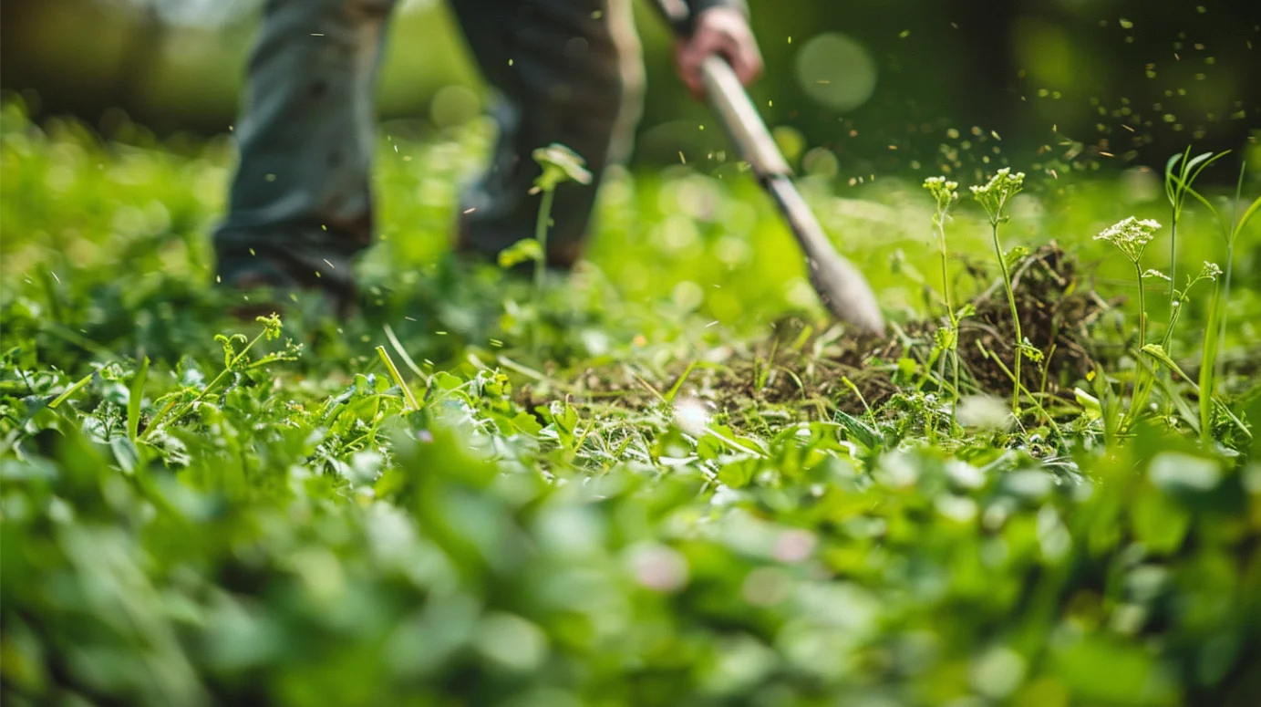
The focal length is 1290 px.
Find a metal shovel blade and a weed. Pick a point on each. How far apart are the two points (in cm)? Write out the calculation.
Metal shovel blade: at (827, 263), depth ≈ 174.2 cm
Weed: at (997, 216), depth ≈ 127.8 cm
Gap across the image ≈ 9.8 cm
Depth gap = 174.2 - 127.8 = 46.4 cm
Distance = sqrt(gap across the image^2 + depth gap^2) = sqrt(9.8^2 + 46.4^2) = 47.4 cm
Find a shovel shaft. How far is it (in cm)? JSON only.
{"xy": [743, 119], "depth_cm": 190.1}
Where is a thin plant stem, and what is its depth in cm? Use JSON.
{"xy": [951, 318], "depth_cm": 128.8}
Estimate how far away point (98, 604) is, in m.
0.872
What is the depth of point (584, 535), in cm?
90.1
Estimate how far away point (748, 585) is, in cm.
93.4
